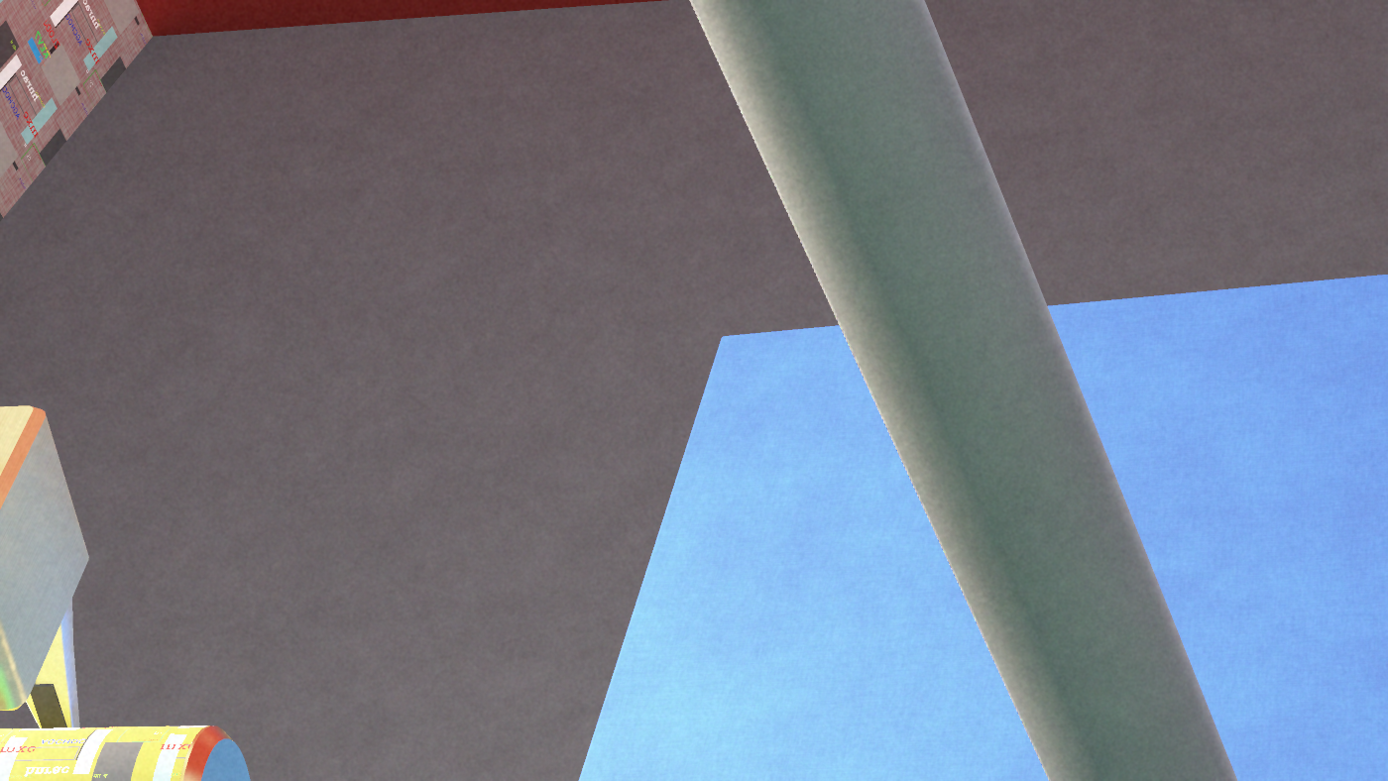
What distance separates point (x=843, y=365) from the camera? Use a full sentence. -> The range from the camera to point (x=843, y=365) is 1431 millimetres.
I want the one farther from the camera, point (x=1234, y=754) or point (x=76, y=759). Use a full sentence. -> From the camera's viewpoint, the farther of point (x=1234, y=754) and point (x=76, y=759) is point (x=1234, y=754).
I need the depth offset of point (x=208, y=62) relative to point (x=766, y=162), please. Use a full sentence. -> The additional distance from the camera to point (x=208, y=62), beyond point (x=766, y=162), is 3081 millimetres.
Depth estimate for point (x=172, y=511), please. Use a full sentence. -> The depth at point (x=172, y=511) is 2955 millimetres.
